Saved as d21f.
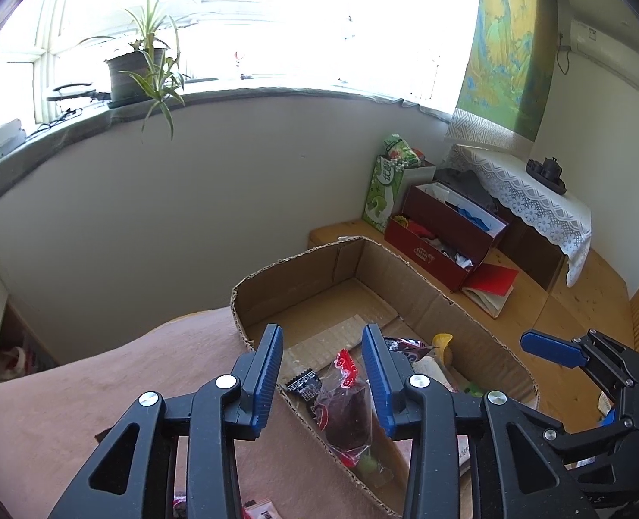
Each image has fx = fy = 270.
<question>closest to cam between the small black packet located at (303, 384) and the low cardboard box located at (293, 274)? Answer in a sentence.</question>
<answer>The small black packet located at (303, 384) and the low cardboard box located at (293, 274) differ in depth, and the closer of them is the small black packet.</answer>
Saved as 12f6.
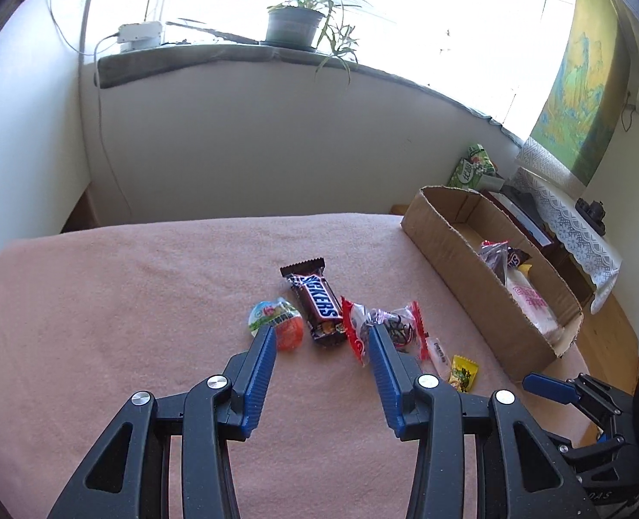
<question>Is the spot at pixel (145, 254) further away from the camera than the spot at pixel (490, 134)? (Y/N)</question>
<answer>N</answer>
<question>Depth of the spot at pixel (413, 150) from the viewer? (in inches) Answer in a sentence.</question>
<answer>The spot at pixel (413, 150) is at a depth of 30.0in.</answer>
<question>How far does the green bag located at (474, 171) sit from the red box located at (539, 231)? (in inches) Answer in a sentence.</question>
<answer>The red box located at (539, 231) and the green bag located at (474, 171) are 14.0in apart.</answer>
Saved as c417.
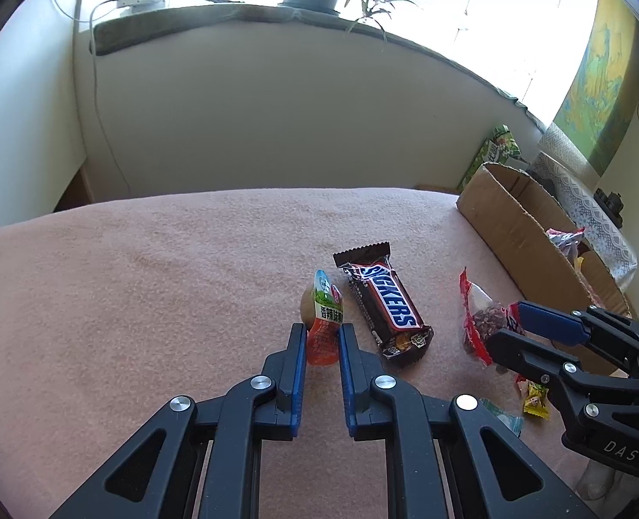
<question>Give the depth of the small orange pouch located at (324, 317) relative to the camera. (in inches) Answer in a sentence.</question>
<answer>From the viewpoint of this photo, the small orange pouch located at (324, 317) is 4.4in away.</answer>
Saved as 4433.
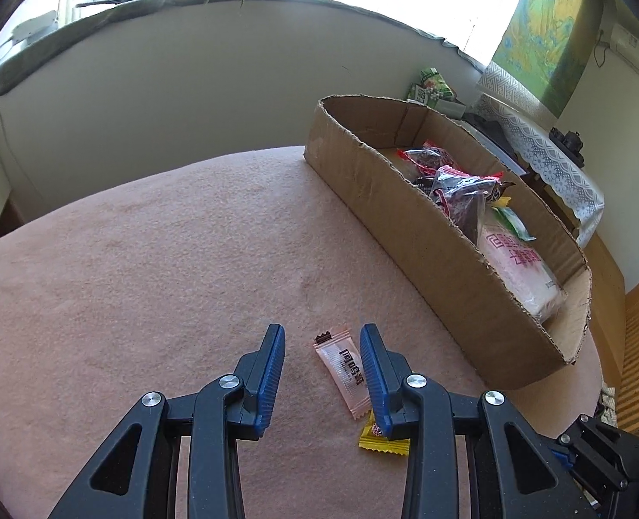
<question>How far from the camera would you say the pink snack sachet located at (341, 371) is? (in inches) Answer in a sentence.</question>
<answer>The depth at the pink snack sachet located at (341, 371) is 5.0in.</answer>
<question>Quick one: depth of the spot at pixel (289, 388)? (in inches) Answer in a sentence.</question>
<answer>The distance between the lens and the spot at pixel (289, 388) is 4.8in.</answer>
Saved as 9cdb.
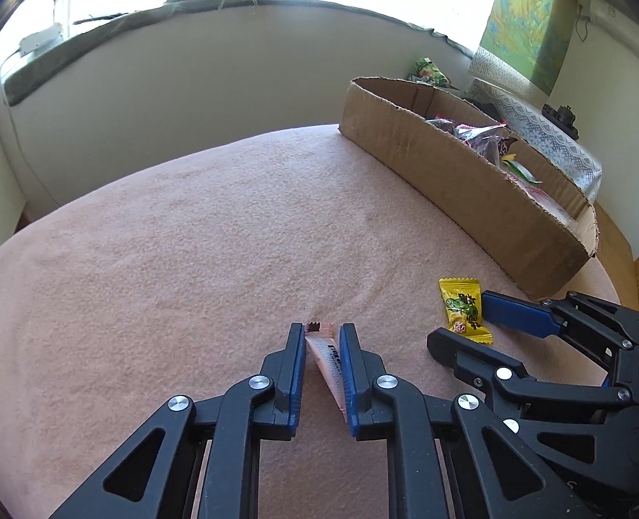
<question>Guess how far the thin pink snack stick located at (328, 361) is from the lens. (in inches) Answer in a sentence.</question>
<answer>By my estimate, the thin pink snack stick located at (328, 361) is 4.3in from the camera.</answer>
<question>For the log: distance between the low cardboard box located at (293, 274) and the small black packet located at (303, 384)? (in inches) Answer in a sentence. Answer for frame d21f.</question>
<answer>The segment joining the low cardboard box located at (293, 274) and the small black packet located at (303, 384) has a length of 4.2in.</answer>
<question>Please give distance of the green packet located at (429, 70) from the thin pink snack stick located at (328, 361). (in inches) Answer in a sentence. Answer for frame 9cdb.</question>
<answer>The vector from the green packet located at (429, 70) to the thin pink snack stick located at (328, 361) has a length of 36.5in.</answer>
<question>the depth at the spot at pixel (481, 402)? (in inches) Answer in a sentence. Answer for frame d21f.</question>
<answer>By my estimate, the spot at pixel (481, 402) is 2.5in from the camera.</answer>
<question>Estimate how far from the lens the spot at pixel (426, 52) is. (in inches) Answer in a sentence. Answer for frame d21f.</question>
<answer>By my estimate, the spot at pixel (426, 52) is 54.1in from the camera.</answer>
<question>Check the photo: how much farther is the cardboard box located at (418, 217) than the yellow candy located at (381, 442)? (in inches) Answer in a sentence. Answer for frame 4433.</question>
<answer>With the yellow candy located at (381, 442) set to zero depth, the cardboard box located at (418, 217) sits at 1.3in.</answer>
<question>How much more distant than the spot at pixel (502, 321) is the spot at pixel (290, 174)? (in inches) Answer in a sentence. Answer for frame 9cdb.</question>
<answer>Seen from the camera, the spot at pixel (290, 174) lies further off than the spot at pixel (502, 321) by about 2.9in.</answer>
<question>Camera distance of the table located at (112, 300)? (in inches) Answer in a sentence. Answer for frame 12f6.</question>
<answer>The depth at the table located at (112, 300) is 7.1in.</answer>
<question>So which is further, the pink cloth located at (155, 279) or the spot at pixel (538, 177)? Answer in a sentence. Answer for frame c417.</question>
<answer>Between the pink cloth located at (155, 279) and the spot at pixel (538, 177), the greater distance from the camera belongs to the spot at pixel (538, 177).</answer>
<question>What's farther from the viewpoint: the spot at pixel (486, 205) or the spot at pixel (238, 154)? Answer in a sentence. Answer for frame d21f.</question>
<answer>Checking the spot at pixel (486, 205) against the spot at pixel (238, 154), the farther from the camera turns out to be the spot at pixel (486, 205).</answer>
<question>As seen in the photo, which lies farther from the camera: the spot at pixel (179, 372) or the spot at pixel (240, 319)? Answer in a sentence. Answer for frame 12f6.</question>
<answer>Between the spot at pixel (240, 319) and the spot at pixel (179, 372), the one that lies farther from the camera is the spot at pixel (240, 319).</answer>
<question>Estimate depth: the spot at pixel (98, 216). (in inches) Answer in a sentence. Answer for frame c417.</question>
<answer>Relative to the camera, the spot at pixel (98, 216) sits at a depth of 6.3in.</answer>
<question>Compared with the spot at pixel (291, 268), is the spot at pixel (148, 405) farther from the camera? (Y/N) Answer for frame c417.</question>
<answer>N</answer>
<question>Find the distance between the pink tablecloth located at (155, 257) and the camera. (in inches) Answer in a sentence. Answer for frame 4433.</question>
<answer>The distance between the lens and the pink tablecloth located at (155, 257) is 5.9in.</answer>
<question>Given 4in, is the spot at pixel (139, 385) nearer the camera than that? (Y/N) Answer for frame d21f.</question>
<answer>N</answer>
